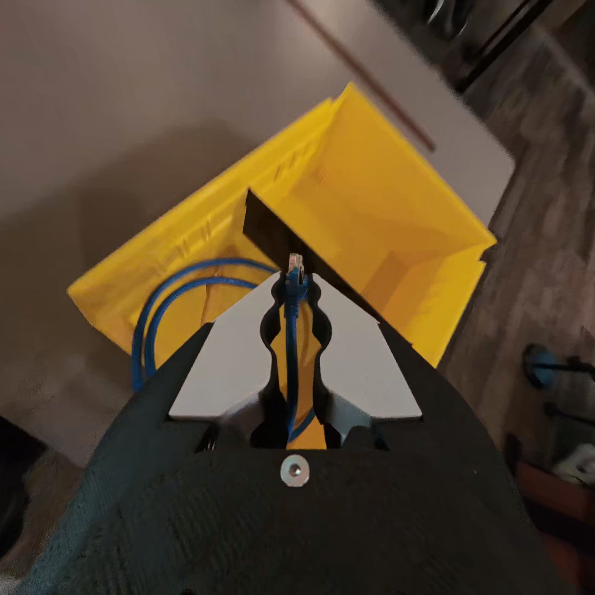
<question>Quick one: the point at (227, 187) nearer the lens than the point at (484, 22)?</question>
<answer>yes</answer>
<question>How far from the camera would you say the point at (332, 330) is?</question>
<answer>9.2 centimeters</answer>
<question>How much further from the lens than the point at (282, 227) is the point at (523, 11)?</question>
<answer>209.0 centimeters</answer>
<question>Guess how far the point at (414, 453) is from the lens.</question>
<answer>5.6 centimeters</answer>
